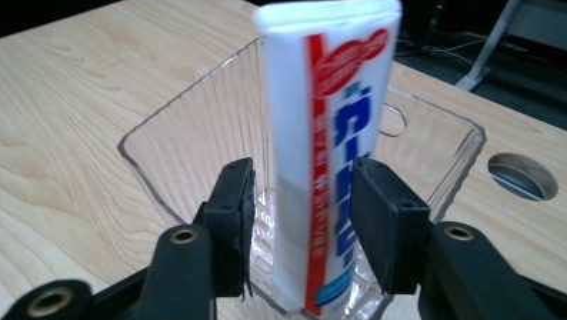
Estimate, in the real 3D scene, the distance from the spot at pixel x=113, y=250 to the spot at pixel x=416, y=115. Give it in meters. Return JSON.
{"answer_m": 0.199}
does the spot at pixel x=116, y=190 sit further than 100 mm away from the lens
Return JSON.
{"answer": true}
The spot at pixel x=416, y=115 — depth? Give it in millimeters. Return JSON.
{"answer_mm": 137}
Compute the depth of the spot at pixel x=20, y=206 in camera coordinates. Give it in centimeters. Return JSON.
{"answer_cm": 22.1}
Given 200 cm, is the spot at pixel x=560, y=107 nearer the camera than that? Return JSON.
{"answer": true}
